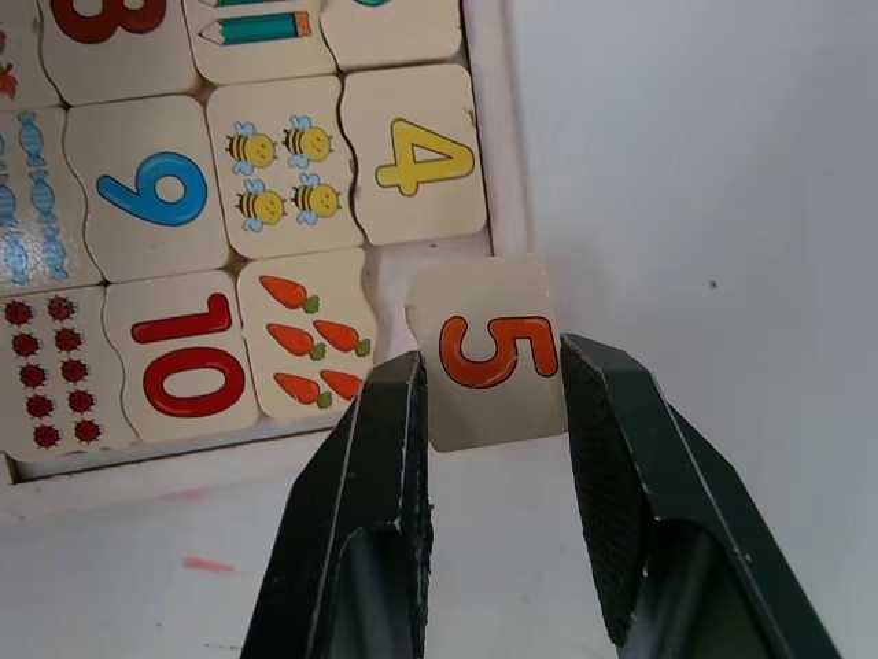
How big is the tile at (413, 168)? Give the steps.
Actual size: about 3.5 cm
Endpoints: (402, 69), (422, 238)
Size in pixels = sqrt((422 - 402)^2 + (238 - 69)^2) = 170 px
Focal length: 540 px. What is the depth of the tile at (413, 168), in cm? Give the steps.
Depth = focal length * actual size / size in pixels = 540 * 3.5 / 170 = 11.1 cm
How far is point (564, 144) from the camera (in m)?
0.117
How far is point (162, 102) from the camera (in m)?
0.107
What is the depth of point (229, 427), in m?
0.119
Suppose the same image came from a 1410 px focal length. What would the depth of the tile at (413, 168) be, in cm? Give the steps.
Depth = focal length * actual size / size in pixels = 1410 * 3.5 / 170 = 29.0 cm
